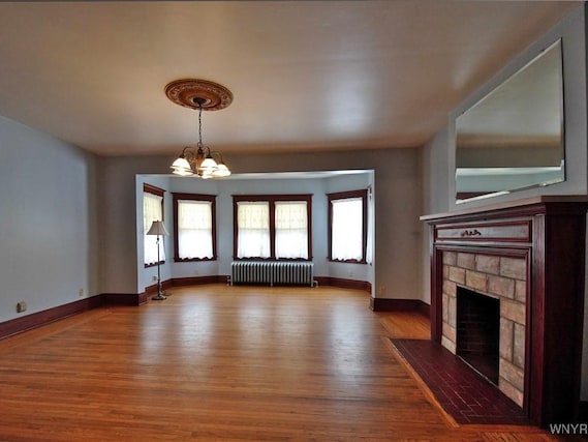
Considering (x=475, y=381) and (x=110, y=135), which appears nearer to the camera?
(x=475, y=381)

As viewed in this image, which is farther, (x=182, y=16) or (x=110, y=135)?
(x=110, y=135)

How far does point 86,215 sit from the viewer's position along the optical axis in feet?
15.6

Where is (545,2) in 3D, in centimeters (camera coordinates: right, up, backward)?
(155, 135, -185)

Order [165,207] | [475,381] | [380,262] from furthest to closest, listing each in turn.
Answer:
[165,207] > [380,262] > [475,381]

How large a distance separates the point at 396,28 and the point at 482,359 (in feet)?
10.1

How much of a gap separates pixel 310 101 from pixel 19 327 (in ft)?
14.9

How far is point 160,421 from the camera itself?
194 cm

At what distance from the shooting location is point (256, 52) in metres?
2.16

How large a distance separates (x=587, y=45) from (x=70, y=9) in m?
3.23

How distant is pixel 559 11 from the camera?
1928 mm

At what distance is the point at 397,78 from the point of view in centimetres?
260

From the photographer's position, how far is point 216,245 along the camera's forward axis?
23.4 ft

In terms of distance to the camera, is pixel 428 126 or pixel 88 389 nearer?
pixel 88 389

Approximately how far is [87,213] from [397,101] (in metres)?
5.09

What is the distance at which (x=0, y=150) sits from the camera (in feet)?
10.9

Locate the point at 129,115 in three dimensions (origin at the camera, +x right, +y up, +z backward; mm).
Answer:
(-1942, 1243, -3287)

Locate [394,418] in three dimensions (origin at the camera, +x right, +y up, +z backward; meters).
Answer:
(0.70, -1.38, -2.04)

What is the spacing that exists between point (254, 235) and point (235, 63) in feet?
16.9

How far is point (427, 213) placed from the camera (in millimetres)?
4483

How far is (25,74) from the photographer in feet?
7.80

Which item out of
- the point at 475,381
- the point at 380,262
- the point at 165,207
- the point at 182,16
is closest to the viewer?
the point at 182,16

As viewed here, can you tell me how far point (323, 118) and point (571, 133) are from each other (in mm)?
2194
